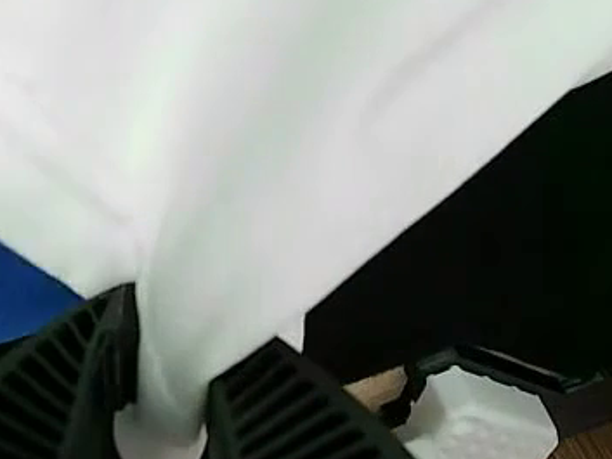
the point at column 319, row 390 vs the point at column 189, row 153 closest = point at column 319, row 390
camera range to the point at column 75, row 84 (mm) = 129
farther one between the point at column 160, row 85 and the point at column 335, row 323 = point at column 335, row 323
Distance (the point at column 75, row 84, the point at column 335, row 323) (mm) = 105
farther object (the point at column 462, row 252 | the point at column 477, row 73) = point at column 462, row 252
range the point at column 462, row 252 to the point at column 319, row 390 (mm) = 106
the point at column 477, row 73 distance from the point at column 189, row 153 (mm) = 55
